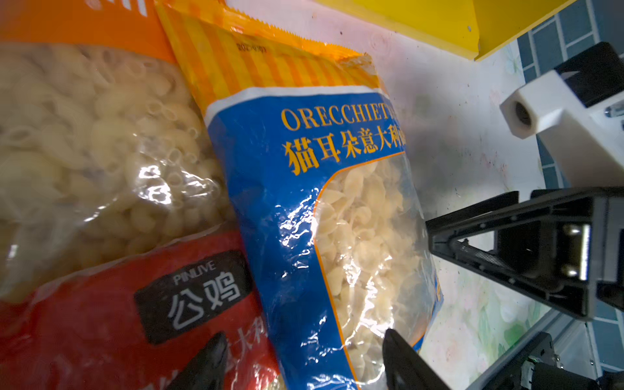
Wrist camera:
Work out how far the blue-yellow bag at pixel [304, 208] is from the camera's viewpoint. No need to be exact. 11cm
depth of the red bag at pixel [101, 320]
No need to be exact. 9cm
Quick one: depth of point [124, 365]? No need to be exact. 8cm
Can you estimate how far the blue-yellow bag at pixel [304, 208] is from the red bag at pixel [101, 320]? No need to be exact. 9cm
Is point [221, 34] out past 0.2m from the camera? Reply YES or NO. NO
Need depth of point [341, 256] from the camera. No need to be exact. 12cm
